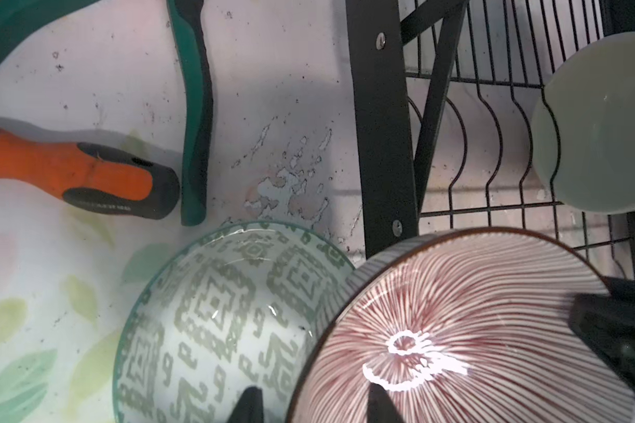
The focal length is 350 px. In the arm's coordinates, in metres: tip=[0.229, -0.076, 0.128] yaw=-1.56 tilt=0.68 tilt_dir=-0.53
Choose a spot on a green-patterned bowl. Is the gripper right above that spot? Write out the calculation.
Green-patterned bowl: pixel (229, 317)
Going straight down, the gripper lands at: (305, 399)
Gap right in the image ≈ 0.000 m
Gap up in the image ≈ -0.001 m
Image right, in the arm's axes = (cos(yaw), sin(yaw)) = (cos(-1.56), sin(-1.56)) = (0.011, -1.000)
Image up, in the arm's axes = (-sin(yaw), cos(yaw)) = (1.000, 0.011)
Move = gap right × image right + gap up × image up = 0.000 × (0.011, -1.000) + (-0.001) × (1.000, 0.011) = (-0.001, 0.000) m
Goal = tip + move = (0.229, -0.076) + (-0.001, 0.000) = (0.228, -0.076) m
Length of the move = √((-0.001)² + 0.000²) = 0.001 m
Lined up (within 0.02 m)? 0.001 < 0.02, so yes
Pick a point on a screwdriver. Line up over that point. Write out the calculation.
Screwdriver: pixel (97, 177)
Going straight down, the gripper lands at: (305, 399)
Gap right in the image ≈ -0.065 m
Gap up in the image ≈ 0.067 m
Image right, in the arm's axes = (cos(yaw), sin(yaw)) = (cos(-1.56), sin(-1.56)) = (0.011, -1.000)
Image up, in the arm's axes = (-sin(yaw), cos(yaw)) = (1.000, 0.011)
Move = gap right × image right + gap up × image up = -0.065 × (0.011, -1.000) + 0.067 × (1.000, 0.011) = (0.066, 0.066) m
Goal = tip + move = (0.229, -0.076) + (0.066, 0.066) = (0.295, -0.010) m
Length of the move = √(0.066² + 0.066²) = 0.093 m
Lined up to begin with (within 0.02 m)? 0.093 ≥ 0.02, so no
